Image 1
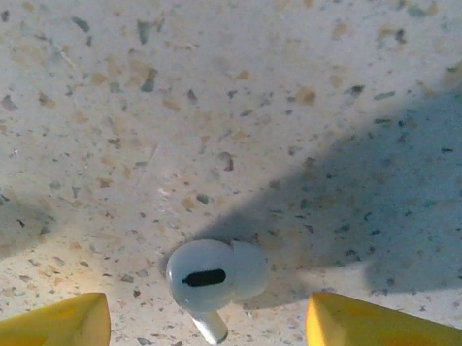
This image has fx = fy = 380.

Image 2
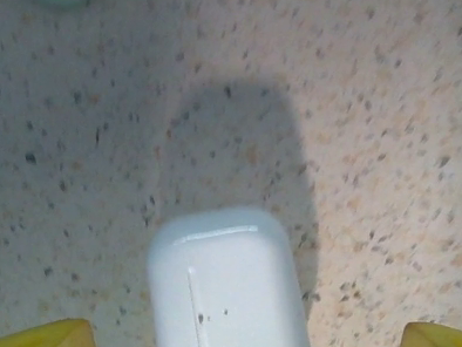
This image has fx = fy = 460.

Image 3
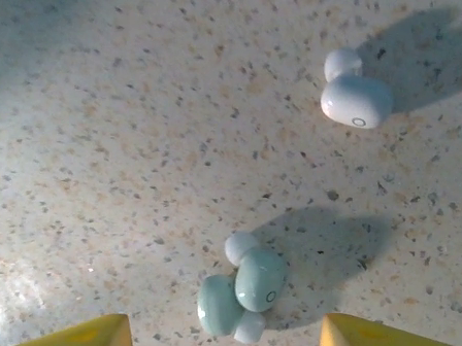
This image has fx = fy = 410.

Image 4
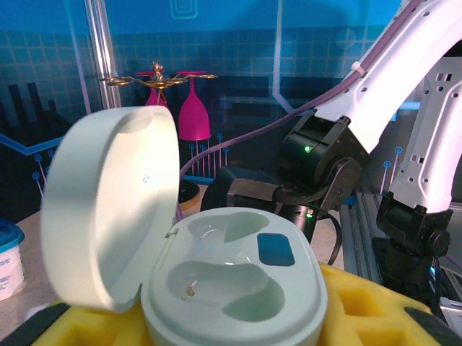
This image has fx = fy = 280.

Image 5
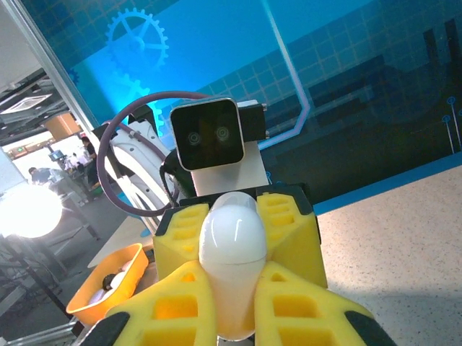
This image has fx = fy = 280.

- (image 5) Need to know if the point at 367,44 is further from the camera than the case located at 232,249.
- yep
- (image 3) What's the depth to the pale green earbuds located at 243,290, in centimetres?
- 13.3cm
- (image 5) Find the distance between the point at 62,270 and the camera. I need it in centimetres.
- 315.7cm
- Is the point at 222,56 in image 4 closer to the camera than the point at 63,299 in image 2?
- nope
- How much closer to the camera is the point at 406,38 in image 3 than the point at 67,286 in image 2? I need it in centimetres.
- 2.2cm
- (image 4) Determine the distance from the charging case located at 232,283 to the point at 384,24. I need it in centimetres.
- 71.0cm
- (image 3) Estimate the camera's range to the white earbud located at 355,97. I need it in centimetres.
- 12.3cm
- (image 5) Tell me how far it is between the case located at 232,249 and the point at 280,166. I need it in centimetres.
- 68.9cm
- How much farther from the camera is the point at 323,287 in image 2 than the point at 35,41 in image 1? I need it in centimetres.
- 8.4cm
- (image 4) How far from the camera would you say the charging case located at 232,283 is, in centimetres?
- 7.1cm
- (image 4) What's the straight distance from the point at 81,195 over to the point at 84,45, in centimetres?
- 87.6cm
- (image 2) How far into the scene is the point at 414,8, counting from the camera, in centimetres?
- 16.4cm
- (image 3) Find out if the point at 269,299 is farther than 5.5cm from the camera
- yep
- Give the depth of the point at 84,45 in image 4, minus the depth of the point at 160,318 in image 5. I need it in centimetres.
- 69.7cm
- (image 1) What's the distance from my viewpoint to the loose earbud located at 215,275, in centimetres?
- 8.1cm
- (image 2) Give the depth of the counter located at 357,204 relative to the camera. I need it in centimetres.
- 15.1cm
